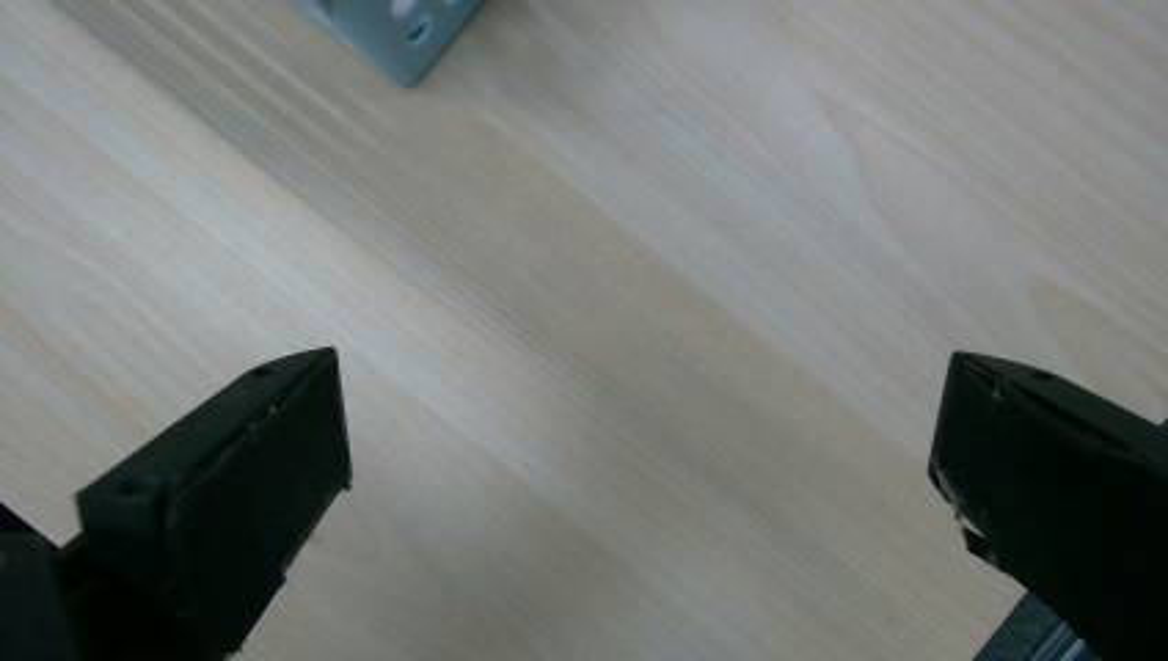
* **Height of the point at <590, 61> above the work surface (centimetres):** 0.0
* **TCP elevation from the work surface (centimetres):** 7.3
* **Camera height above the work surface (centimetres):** 18.5
